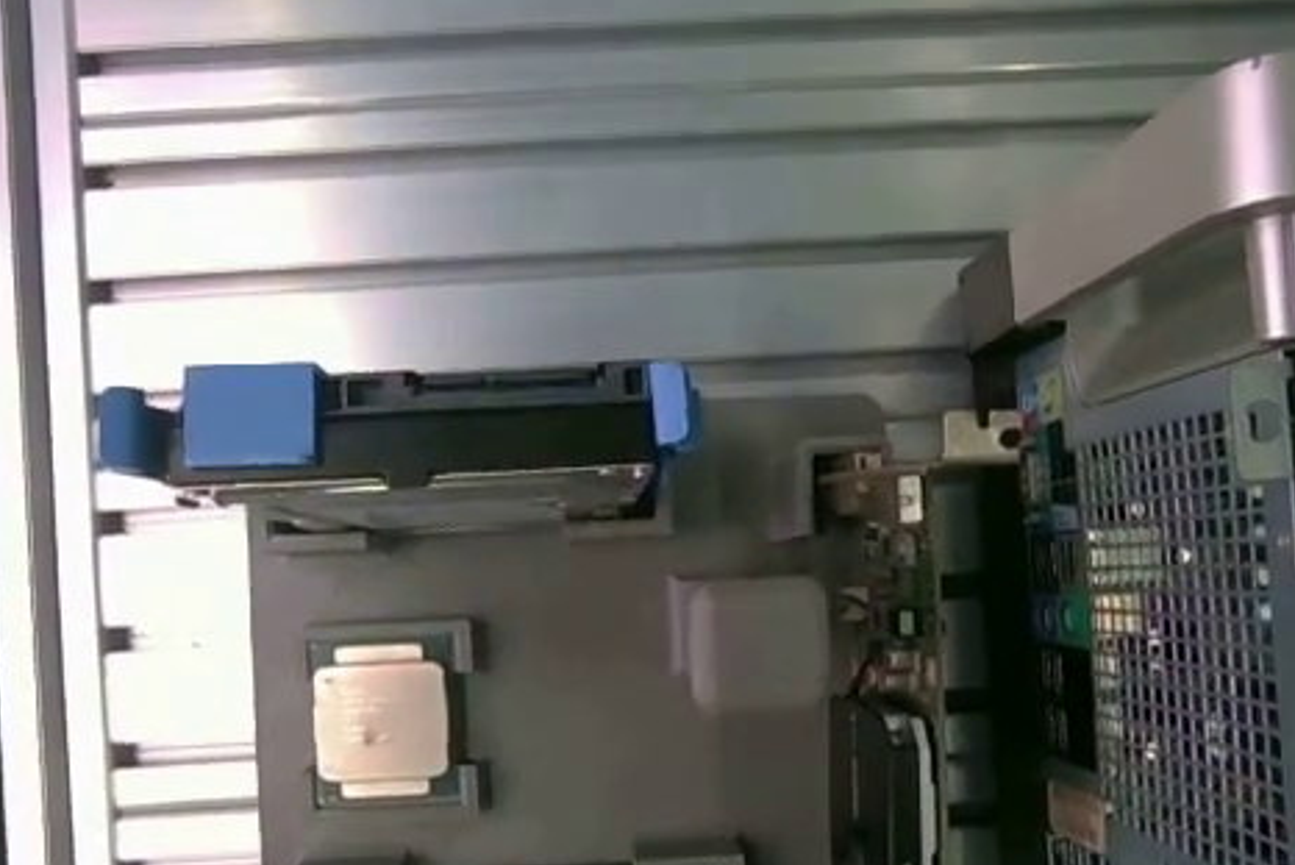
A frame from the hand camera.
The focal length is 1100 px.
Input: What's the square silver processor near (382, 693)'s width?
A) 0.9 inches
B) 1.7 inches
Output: B
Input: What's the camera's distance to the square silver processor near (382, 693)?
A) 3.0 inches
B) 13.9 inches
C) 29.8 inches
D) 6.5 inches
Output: B
